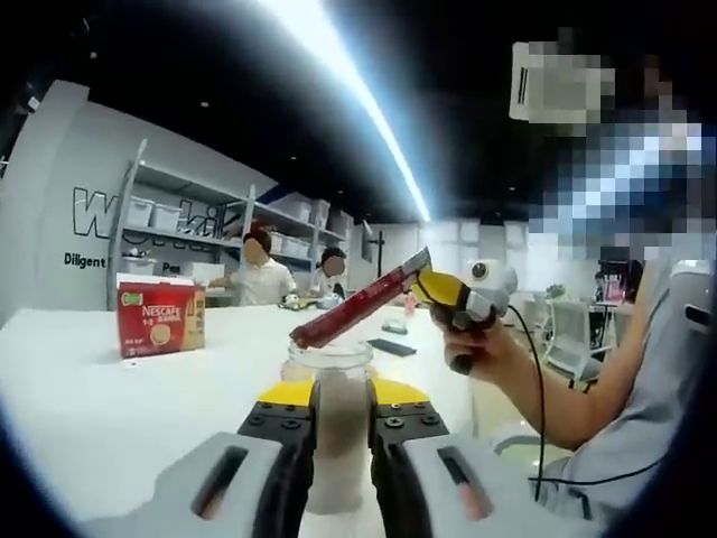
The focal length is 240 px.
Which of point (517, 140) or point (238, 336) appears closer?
point (238, 336)

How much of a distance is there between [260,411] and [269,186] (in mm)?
4056

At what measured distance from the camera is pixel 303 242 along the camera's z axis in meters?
3.652

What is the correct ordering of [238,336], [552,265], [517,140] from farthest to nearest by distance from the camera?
[552,265] → [517,140] → [238,336]

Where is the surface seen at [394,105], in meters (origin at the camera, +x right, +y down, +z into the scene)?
(0.425, -1.607, 1.866)

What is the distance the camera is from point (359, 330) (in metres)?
0.975

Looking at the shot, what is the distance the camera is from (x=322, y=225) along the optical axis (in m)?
4.093

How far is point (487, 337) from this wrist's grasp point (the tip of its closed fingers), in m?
0.206

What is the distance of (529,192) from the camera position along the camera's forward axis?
3.031m

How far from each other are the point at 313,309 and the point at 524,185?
371.7 cm

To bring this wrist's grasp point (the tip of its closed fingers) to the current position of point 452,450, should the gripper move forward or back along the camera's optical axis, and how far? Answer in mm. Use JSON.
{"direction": "back", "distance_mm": 77}

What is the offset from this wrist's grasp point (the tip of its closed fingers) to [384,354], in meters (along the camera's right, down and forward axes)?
(0.101, 0.193, 0.535)

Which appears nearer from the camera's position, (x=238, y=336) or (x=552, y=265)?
(x=238, y=336)

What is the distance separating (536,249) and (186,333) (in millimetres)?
5633

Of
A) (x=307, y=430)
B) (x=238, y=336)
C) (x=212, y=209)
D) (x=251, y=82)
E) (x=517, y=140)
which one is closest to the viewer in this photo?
(x=307, y=430)

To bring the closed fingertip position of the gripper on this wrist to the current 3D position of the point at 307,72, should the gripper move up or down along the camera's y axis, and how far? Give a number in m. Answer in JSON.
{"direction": "up", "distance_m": 1.724}

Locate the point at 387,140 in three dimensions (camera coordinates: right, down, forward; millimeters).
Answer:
(410, -1491, 2392)

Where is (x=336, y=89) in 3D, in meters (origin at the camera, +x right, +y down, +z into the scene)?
(-0.131, -1.649, 1.676)

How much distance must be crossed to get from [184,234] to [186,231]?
0.490 m

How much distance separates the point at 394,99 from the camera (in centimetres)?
176.8

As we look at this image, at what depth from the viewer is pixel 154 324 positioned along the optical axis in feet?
1.248

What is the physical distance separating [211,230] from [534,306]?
5300mm

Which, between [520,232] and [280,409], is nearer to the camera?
[280,409]

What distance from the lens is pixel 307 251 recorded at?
381.7cm

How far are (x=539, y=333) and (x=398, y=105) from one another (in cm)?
395.6

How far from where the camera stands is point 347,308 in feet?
0.486

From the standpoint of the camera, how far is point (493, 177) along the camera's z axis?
2.951 m
